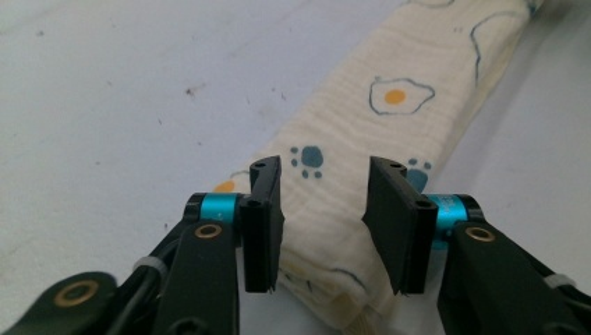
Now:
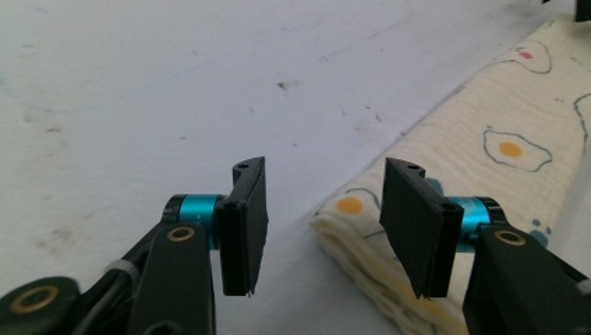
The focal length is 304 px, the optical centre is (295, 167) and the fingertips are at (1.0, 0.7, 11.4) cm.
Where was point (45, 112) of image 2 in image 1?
out of view
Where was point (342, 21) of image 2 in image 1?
[250, 14]
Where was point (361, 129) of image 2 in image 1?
[265, 112]
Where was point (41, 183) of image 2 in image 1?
out of view
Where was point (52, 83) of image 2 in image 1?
out of view
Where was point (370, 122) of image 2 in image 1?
[274, 103]
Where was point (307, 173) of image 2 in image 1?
[211, 167]
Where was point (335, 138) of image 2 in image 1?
[239, 128]
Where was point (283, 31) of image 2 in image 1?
[192, 40]
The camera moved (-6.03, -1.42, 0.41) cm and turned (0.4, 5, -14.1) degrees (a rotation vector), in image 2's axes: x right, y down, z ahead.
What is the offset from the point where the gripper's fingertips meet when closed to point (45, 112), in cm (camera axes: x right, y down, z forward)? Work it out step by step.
In image 1: out of view, so can't triangulate
Depth ≈ 14.2 cm
Right of the camera ≈ -11.9 cm
Down from the camera ≈ -2.6 cm
Offset = (right, down, depth) − fingertips = (-11.9, -2.6, 14.2) − (1.0, 0.7, 11.4) = (-12.9, -3.3, 2.8) cm
Between the fingers? no
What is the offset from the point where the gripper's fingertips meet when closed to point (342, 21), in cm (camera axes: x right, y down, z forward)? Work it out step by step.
In image 1: (250, 14)
Lens distortion: small
With the camera's turn undone = (250, 14) rotated by (-0.4, -5, 14.1) degrees = (262, 5)
Disparity in x = 262 − 342 = -80 px
Pixels from centre = 262 − 295 = -33 px
Depth = (focal length × move right − pixels from centre × move ahead) / disparity = (304 × (-6.03) − (-33) × 0.41) / (-80) = (-1833.12 − (-13.53)) / (-80) = -1819.59 / (-80) = 22.7 cm
Right of the camera = (x − centre x) × depth / focal length = (342 − 295) × 22.7 / 304 = 3.5 cm
Down from the camera = (y − centre y) × depth / focal length = (21 − 167) × 22.7 / 304 = -10.9 cm
Offset = (right, down, depth) − fingertips = (3.5, -10.9, 22.7) − (1.0, 0.7, 11.4) = (2.5, -11.6, 11.3) cm
Between the fingers? no
